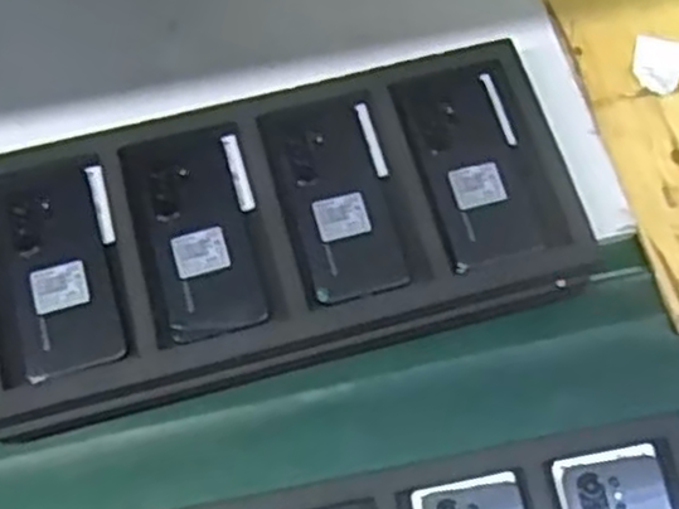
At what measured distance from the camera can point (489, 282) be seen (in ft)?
2.378

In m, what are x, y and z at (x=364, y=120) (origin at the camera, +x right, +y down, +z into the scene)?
(0.022, -0.115, 0.774)

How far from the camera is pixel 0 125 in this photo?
2.702 ft

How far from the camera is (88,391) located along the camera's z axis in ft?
2.235

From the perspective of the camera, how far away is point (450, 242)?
727mm

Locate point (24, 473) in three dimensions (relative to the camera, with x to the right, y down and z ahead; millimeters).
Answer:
(-252, 175, 724)

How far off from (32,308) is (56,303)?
0.018 m

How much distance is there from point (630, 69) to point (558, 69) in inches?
2.74

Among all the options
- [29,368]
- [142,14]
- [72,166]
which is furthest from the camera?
[142,14]

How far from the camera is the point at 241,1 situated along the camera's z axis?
88.0cm

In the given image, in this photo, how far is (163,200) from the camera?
2.448ft

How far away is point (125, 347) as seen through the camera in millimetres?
688

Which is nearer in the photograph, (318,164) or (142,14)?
(318,164)

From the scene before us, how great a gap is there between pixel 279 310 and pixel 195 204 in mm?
119

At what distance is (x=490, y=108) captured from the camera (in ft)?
2.550

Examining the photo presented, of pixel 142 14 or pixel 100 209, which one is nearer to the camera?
pixel 100 209

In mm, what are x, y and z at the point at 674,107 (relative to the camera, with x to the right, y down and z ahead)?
(316, -138, 849)

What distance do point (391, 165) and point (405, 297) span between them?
118 mm

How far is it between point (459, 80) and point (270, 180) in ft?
0.617

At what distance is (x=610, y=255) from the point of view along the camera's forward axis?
79.0 centimetres

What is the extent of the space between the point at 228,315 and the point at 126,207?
13.0cm

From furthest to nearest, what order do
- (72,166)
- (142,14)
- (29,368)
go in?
(142,14) > (72,166) > (29,368)

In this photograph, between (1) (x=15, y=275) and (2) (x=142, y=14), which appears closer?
(1) (x=15, y=275)
